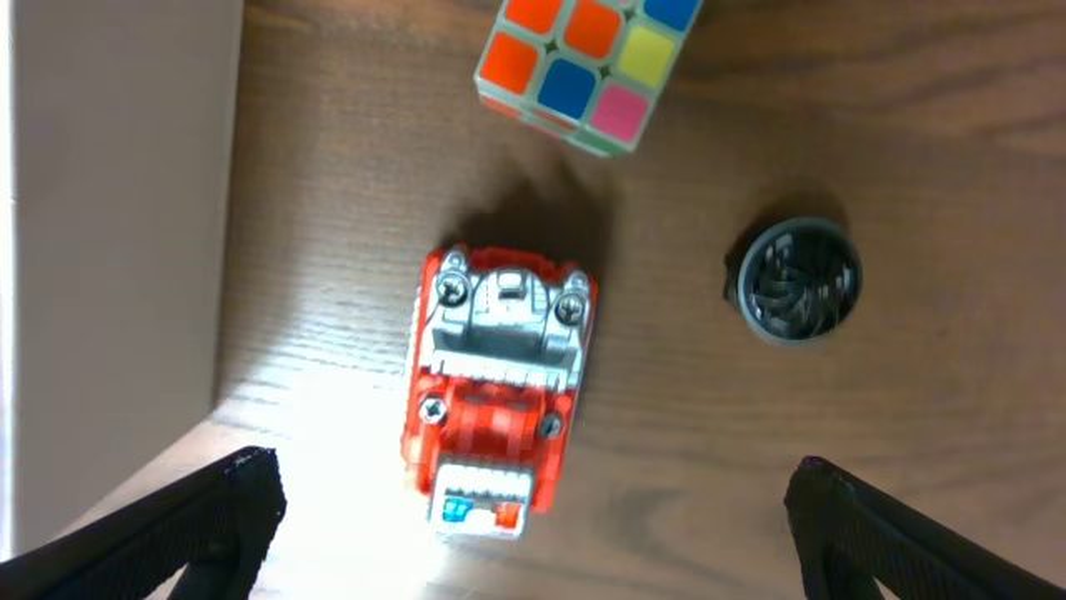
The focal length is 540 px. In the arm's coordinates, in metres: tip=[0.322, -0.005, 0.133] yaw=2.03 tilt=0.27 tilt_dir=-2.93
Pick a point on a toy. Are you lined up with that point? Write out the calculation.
Toy: pixel (505, 307)
Going straight down, the gripper lands at: (511, 362)
Offset right in the picture ≈ -0.002 m
Offset up in the picture ≈ 0.018 m
Picture right, in the arm's axes = (cos(yaw), sin(yaw)) = (cos(2.03), sin(2.03)) = (-0.443, 0.896)
Picture up, in the arm's axes = (-sin(yaw), cos(yaw)) = (-0.896, -0.443)
Move = offset right × picture right + offset up × picture up = -0.002 × (-0.443, 0.896) + 0.018 × (-0.896, -0.443) = (-0.015, -0.010) m
New position = tip + move = (0.322, -0.005) + (-0.015, -0.010) = (0.307, -0.015) m
Distance to move = √((-0.015)² + (-0.010)²) = 0.018 m
Lined up (within 0.02 m)? 0.018 < 0.02, so yes
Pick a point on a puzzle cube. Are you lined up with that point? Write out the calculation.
Puzzle cube: pixel (578, 55)
Going straight down, the gripper lands at: (511, 362)
Offset right in the picture ≈ 0.020 m
Offset up in the picture ≈ 0.095 m
Picture right, in the arm's axes = (cos(yaw), sin(yaw)) = (cos(2.03), sin(2.03)) = (-0.443, 0.896)
Picture up, in the arm's axes = (-sin(yaw), cos(yaw)) = (-0.896, -0.443)
Move = offset right × picture right + offset up × picture up = 0.020 × (-0.443, 0.896) + 0.095 × (-0.896, -0.443) = (-0.094, -0.024) m
New position = tip + move = (0.322, -0.005) + (-0.094, -0.024) = (0.228, -0.029) m
Distance to move = √((-0.094)² + (-0.024)²) = 0.097 m
Lined up (within 0.02 m)? 0.097 ≥ 0.02, so no
